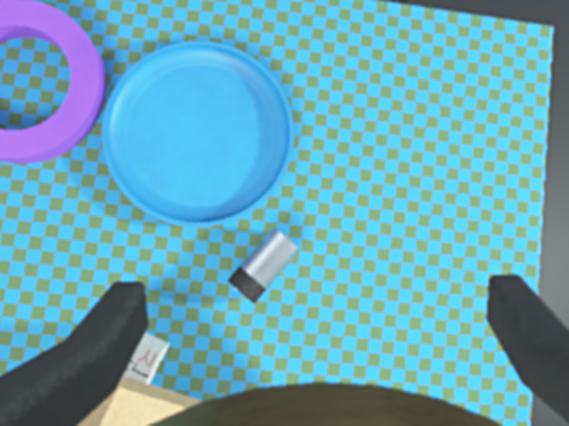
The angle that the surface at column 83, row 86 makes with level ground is 0°.
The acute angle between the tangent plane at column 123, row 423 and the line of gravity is 59°.
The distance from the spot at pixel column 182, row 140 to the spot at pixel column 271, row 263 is 11 cm.
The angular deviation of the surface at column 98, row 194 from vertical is 90°.
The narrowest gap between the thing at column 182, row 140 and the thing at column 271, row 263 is 2 cm.
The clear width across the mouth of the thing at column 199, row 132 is 13 cm.
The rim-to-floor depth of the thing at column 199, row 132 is 1 cm.
